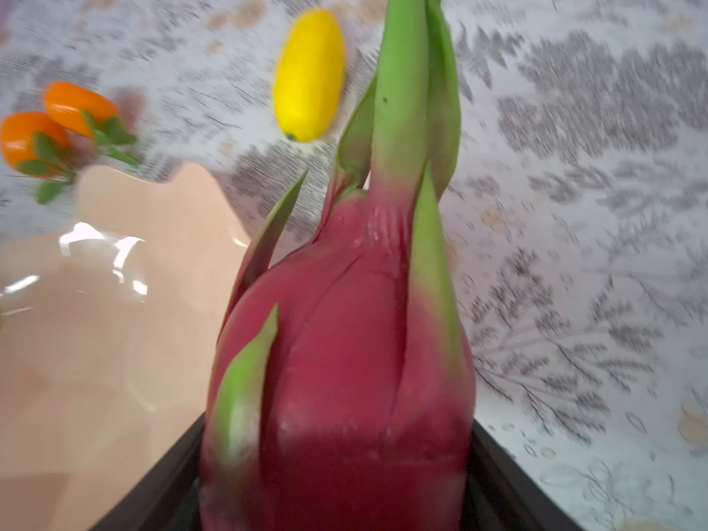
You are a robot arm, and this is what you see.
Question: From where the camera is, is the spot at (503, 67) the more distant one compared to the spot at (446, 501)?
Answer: yes

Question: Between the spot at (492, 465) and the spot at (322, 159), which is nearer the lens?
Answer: spot at (492, 465)

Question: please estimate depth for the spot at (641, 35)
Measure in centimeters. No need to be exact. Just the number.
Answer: 22

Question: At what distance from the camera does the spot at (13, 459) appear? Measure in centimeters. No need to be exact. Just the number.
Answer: 20

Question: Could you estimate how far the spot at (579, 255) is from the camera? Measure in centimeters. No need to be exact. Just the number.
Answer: 20

